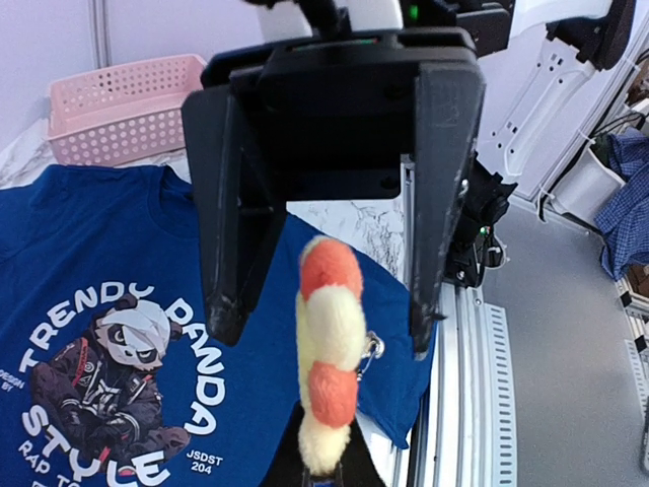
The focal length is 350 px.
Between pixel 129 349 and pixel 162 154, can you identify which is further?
pixel 162 154

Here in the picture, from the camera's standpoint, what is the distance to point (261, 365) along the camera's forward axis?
1.049ft

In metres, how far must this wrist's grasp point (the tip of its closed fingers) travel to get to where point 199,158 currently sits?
0.086

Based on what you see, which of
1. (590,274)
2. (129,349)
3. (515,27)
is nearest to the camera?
(515,27)

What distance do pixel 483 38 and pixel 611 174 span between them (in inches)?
26.00

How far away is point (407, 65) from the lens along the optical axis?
0.301 ft

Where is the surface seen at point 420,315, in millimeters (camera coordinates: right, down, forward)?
(23, 18, 78)

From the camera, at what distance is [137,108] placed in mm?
558

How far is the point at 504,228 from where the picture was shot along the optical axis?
1.922 ft

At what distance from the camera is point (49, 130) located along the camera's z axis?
0.360 metres

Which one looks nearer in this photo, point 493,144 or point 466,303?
point 493,144

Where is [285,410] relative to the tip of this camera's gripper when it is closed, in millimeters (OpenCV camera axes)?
(-34, 109, 204)

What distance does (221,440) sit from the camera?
263 mm

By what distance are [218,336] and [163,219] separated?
1.169ft

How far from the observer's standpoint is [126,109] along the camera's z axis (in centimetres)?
54.8

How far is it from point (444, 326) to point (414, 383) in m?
0.101

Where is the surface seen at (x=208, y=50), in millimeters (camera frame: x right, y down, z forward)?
(-222, -369, 588)

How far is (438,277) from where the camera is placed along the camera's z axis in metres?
0.079

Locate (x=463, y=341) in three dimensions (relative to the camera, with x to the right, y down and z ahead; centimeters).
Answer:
(18.4, 13.3, 40.8)

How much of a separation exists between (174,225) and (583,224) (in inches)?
34.23

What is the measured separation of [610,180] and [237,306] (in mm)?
814

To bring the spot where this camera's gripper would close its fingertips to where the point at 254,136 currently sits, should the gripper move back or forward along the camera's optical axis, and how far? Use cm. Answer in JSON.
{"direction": "forward", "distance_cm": 2.9}

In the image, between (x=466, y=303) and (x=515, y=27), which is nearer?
(x=515, y=27)

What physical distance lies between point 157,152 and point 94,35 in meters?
0.391

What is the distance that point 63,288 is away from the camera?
309 mm

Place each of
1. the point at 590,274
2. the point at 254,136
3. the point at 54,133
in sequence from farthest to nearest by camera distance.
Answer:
the point at 590,274 → the point at 54,133 → the point at 254,136

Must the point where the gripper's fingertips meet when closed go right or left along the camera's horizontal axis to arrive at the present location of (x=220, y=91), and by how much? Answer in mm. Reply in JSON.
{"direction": "left", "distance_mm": 33}
